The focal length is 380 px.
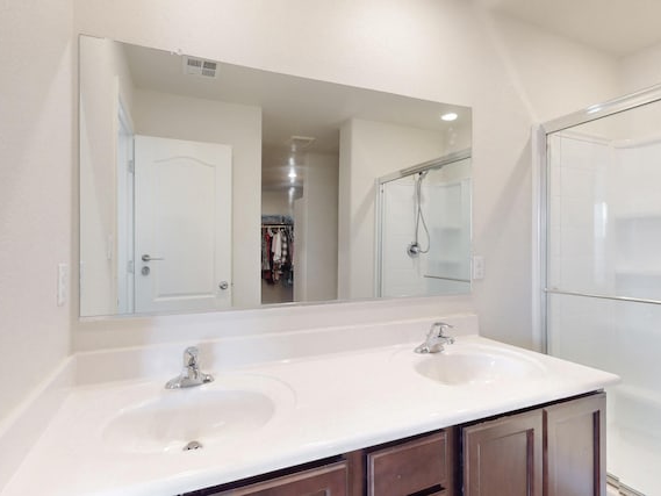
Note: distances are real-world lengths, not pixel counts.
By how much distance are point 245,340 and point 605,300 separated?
1898 mm

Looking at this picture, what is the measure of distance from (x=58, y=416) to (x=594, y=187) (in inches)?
95.3

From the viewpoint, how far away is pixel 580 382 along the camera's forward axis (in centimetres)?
116

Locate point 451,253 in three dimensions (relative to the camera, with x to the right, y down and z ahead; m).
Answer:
(0.57, 0.03, 1.78)

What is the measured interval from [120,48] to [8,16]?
0.57 meters

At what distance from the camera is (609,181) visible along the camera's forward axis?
1.96m

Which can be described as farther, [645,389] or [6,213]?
[645,389]

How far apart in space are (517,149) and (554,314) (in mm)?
875

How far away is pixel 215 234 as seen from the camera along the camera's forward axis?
4.59ft

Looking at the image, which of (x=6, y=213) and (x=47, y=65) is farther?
(x=47, y=65)

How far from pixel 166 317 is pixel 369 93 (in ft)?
3.88

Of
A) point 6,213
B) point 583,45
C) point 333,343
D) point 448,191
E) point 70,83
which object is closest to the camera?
point 6,213

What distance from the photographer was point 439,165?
176 cm

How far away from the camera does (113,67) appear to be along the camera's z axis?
1.22 meters

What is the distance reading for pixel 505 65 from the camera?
6.20ft

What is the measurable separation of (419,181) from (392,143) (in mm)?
216

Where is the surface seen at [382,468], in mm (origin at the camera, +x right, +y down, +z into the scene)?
(123, 516, 884)

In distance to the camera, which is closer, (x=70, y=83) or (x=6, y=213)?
(x=6, y=213)

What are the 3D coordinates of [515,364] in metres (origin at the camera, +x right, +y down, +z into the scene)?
(0.70, 0.44, 1.41)

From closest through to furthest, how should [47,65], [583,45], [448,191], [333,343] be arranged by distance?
[47,65], [333,343], [448,191], [583,45]

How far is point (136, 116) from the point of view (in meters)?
1.29

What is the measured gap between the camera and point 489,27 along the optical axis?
1.85 meters

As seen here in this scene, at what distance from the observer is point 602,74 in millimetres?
2240
